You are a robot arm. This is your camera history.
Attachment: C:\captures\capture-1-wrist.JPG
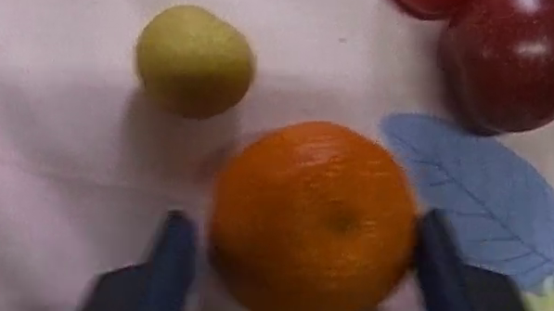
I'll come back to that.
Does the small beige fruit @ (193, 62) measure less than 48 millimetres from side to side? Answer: yes
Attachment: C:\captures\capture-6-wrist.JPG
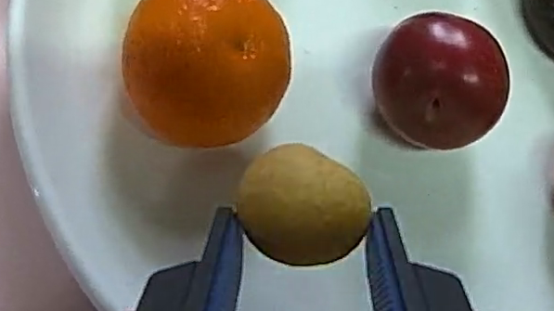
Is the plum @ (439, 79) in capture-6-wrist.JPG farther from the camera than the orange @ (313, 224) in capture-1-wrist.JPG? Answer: yes
